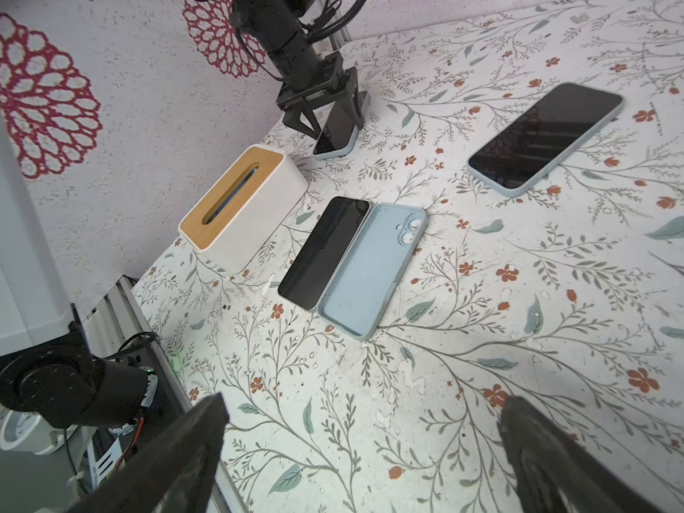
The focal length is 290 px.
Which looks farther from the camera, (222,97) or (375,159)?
(222,97)

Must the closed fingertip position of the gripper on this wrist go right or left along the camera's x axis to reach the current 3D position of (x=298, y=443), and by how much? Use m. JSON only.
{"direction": "left", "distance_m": 0.047}

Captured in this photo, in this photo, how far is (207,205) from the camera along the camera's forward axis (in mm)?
462

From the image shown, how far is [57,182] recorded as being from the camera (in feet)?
1.71

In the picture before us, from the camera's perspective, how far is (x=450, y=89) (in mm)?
419

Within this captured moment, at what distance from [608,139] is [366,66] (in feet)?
1.55

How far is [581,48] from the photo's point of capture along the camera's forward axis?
335 millimetres

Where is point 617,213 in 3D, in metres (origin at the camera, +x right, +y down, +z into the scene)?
(0.235, -0.034, 0.225)

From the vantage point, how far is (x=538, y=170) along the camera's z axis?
0.27m

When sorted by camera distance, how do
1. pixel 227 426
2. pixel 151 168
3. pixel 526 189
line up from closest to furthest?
1. pixel 526 189
2. pixel 227 426
3. pixel 151 168

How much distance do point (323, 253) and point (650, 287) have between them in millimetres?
299

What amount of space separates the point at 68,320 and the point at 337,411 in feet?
0.83

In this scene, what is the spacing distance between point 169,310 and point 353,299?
33.0cm

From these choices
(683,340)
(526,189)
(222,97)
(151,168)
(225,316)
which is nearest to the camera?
(683,340)

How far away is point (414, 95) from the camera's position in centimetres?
45.4

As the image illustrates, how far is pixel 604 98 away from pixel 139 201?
0.75 metres

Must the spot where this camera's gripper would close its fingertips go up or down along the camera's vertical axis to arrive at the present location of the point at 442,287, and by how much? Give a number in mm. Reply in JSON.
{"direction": "up", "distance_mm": 21}

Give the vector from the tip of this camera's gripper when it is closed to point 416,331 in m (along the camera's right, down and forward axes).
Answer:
(0.060, 0.015, 0.165)

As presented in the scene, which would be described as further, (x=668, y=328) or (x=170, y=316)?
(x=170, y=316)

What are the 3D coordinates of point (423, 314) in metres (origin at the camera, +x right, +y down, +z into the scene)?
(0.077, 0.051, 0.265)

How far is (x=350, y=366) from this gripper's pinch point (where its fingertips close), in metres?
0.19

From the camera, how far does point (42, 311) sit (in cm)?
26.4

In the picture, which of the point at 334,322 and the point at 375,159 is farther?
the point at 375,159

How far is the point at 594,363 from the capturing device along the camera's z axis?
18.7 centimetres

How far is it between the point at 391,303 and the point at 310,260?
12.4 cm

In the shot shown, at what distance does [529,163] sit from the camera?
10.90 inches

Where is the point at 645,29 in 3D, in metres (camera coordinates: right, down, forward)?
(0.355, -0.247, 0.301)
